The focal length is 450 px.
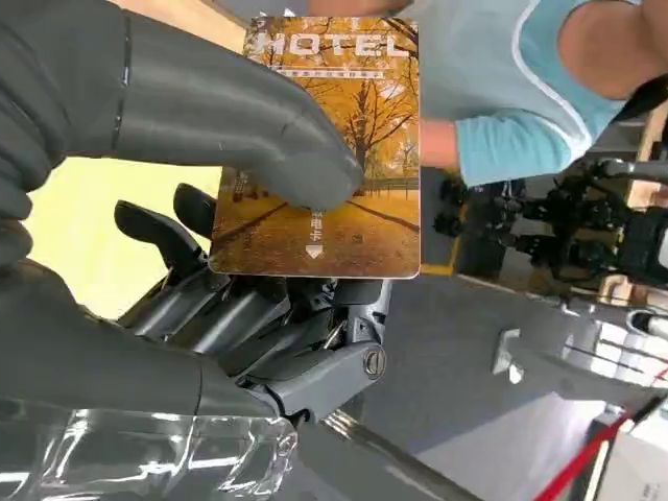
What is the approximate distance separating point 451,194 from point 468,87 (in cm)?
166.9

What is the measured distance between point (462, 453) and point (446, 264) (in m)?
1.565

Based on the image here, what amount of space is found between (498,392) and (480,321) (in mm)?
827

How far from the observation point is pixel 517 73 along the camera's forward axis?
0.634 m

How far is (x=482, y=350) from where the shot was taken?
3.023m

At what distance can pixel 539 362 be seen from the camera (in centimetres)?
304.7

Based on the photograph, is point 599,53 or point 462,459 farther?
point 462,459

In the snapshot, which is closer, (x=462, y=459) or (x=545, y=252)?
(x=545, y=252)

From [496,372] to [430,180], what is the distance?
5.928 ft

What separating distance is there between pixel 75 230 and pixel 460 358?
2701 mm

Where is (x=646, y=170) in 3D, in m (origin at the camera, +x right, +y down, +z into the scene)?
(1.193, -0.305, 1.683)

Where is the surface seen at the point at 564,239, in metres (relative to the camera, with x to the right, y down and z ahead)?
(1.006, -0.048, 1.941)

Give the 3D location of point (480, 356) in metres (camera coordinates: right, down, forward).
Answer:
(0.994, 0.718, 3.026)

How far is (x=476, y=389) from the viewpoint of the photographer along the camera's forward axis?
310.2cm

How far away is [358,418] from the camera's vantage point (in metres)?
2.142

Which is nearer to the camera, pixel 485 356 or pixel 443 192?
pixel 443 192

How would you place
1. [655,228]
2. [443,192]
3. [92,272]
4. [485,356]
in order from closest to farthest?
[92,272] → [655,228] → [443,192] → [485,356]

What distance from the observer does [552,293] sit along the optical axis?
6.317 ft

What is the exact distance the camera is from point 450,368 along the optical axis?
2.752m

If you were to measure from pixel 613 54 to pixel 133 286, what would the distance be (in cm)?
63.9

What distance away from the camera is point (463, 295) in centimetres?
267.8

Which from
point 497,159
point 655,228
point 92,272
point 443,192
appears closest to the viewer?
point 92,272

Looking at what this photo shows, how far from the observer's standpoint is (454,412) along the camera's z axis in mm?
2928
